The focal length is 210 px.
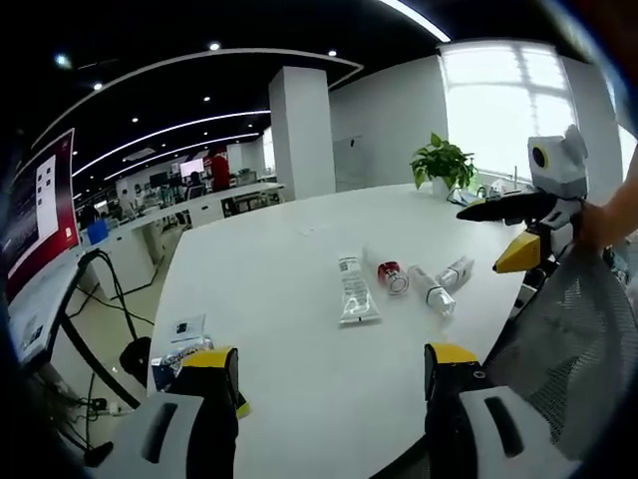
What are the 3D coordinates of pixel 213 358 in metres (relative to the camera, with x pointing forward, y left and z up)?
(0.082, 0.056, -0.053)

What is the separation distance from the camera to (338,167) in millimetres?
3817

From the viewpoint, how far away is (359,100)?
2.889m

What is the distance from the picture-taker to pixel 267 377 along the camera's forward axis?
207 millimetres

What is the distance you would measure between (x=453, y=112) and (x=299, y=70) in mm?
2259

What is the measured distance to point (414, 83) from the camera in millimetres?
2009

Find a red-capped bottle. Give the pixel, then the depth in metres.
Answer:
(389, 276), 0.345 metres

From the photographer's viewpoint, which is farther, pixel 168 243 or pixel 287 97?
pixel 168 243

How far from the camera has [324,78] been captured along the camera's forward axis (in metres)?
2.511

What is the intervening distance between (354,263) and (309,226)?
34.7cm

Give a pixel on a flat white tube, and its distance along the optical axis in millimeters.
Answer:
(356, 295), 326 millimeters

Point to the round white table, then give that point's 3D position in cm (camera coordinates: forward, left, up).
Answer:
[269, 259], at (49.5, 14.0, -2.4)

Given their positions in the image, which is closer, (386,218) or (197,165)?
(386,218)

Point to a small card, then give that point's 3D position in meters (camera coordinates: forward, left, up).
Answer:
(186, 326), at (0.278, 0.236, -0.129)

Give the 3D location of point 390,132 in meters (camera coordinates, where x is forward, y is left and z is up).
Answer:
(2.664, -0.926, 1.742)

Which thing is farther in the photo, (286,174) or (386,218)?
(286,174)

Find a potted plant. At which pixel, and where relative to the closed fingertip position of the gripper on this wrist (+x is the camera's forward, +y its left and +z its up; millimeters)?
[444,165], offset (777, -603, 488)

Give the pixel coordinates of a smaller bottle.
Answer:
[455,271]

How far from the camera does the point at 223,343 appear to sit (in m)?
0.254

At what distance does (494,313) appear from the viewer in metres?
0.246

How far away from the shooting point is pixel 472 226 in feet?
2.002

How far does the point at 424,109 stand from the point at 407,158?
77.1cm

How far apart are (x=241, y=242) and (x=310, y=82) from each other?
122.64 inches
